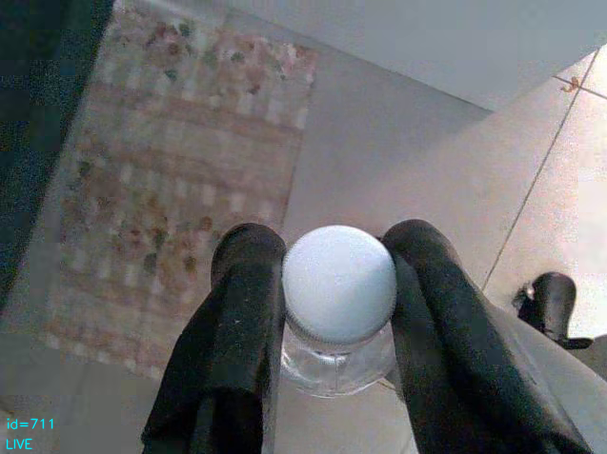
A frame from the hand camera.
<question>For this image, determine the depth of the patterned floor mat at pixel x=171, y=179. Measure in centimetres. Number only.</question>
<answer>69.9</answer>
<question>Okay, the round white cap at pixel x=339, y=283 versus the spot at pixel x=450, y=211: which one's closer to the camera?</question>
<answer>round white cap at pixel x=339, y=283</answer>
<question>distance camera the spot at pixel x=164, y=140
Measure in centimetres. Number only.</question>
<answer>69.5</answer>
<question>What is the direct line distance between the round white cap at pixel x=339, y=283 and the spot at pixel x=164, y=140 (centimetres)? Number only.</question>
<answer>68.3</answer>
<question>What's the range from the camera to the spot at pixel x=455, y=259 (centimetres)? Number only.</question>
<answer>8.3</answer>
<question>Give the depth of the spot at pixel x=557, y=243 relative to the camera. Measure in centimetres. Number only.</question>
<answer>64.4</answer>
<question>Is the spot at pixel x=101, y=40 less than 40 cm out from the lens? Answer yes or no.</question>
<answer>No</answer>
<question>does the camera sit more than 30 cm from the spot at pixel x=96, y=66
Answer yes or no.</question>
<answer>Yes</answer>
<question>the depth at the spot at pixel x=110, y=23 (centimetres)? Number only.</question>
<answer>68.7</answer>
